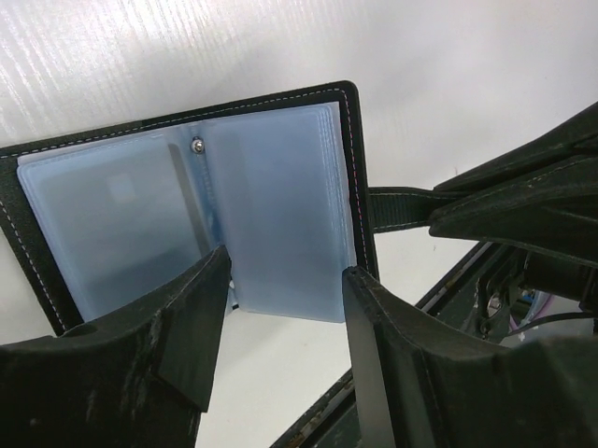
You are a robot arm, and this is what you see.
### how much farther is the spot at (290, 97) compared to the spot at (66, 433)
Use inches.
3.5 in

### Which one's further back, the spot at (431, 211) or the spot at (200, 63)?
The spot at (200, 63)

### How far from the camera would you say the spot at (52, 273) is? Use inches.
5.4 in

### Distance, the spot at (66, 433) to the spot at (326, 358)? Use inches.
8.5 in

